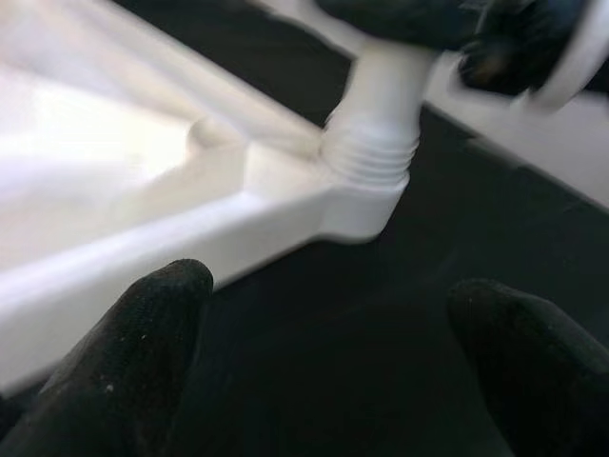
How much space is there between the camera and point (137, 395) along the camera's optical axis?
0.203 ft

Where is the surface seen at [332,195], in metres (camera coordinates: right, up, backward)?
(0.015, 0.019, -0.227)

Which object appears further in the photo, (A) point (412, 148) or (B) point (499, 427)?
(A) point (412, 148)

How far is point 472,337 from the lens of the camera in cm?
8.8

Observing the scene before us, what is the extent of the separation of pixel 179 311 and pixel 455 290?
0.07 metres

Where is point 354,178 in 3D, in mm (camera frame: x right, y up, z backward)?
(28, 28, -222)

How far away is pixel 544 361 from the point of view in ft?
0.23

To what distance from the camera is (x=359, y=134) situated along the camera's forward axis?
212 millimetres

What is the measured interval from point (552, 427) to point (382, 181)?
0.17m

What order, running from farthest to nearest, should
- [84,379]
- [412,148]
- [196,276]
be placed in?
[412,148] > [196,276] > [84,379]

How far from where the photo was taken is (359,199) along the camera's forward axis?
0.23 m

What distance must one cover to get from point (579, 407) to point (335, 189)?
0.569 feet

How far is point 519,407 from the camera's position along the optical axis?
73mm

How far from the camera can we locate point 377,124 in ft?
0.69

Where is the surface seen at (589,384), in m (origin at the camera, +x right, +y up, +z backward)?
(0.045, -0.025, -0.061)

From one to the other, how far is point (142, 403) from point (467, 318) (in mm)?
71

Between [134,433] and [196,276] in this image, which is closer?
[134,433]

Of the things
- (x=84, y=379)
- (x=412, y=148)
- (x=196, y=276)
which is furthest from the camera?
(x=412, y=148)

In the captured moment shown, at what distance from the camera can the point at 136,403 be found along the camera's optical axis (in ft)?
0.20

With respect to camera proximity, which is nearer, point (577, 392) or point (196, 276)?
point (577, 392)

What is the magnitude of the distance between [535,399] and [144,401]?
6.8cm

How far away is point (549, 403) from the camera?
0.07 meters

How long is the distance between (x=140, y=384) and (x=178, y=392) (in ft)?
0.05
